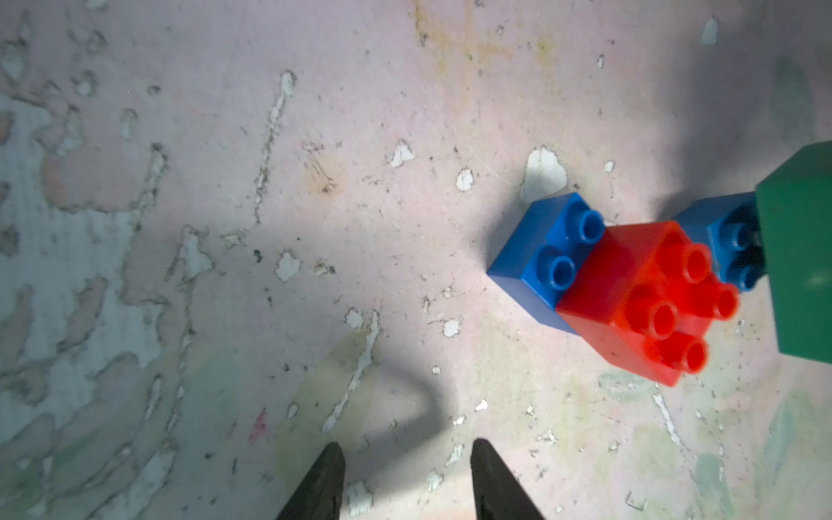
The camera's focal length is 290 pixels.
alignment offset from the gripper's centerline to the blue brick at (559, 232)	Right 5 cm, then up 6 cm
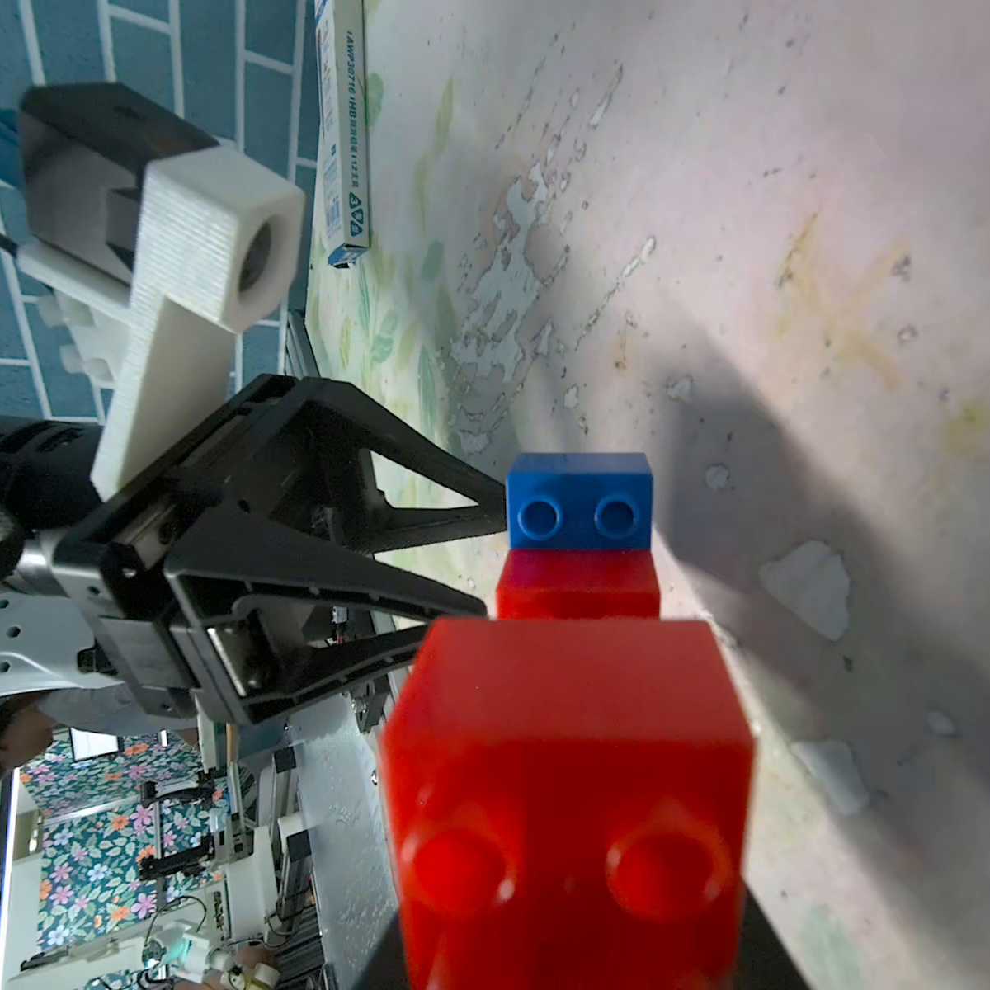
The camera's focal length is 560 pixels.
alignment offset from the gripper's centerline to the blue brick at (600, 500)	Right 1 cm, then up 4 cm
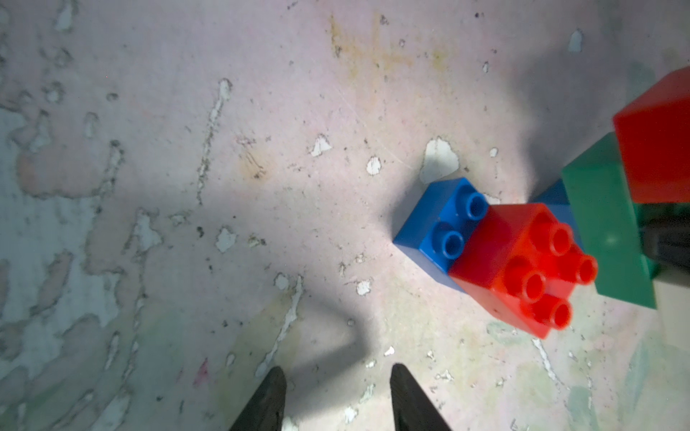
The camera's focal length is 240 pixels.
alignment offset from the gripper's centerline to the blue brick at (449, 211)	Right 4 cm, then up 5 cm
